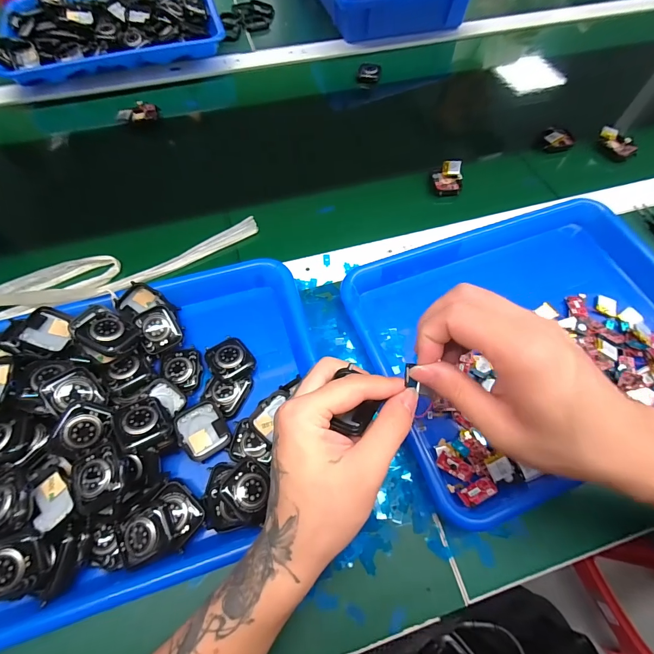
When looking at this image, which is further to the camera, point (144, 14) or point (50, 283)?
point (144, 14)

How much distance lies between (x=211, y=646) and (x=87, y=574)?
0.473 feet

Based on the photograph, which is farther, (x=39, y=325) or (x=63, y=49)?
(x=63, y=49)

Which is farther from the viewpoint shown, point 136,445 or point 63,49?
point 63,49

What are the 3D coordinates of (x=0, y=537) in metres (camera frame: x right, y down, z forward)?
(-0.223, 0.144, 0.233)

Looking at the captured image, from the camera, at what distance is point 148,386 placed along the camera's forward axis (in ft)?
0.965

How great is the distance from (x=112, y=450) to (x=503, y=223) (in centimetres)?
43.6

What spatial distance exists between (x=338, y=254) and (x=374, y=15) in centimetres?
46.2

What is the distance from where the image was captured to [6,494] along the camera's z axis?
0.244 m

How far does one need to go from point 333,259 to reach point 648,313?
0.342 m

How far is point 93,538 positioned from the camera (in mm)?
255

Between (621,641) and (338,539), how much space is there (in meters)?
0.991

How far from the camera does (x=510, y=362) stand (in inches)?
6.64

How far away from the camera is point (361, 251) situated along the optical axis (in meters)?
0.399

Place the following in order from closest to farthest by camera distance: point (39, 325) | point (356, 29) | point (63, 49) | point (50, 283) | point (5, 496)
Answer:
point (5, 496), point (39, 325), point (50, 283), point (63, 49), point (356, 29)

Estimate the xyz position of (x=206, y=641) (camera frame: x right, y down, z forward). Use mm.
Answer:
(-63, 164, 178)

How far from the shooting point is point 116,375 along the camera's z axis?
0.962 ft

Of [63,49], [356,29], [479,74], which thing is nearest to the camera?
[63,49]

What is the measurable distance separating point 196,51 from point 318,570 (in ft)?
2.247

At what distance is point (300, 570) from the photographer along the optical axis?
180 mm

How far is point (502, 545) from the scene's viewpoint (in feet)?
0.904

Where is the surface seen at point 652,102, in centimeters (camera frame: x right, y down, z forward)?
(80.4, -55.3, 84.2)

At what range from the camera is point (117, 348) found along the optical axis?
29.3 centimetres
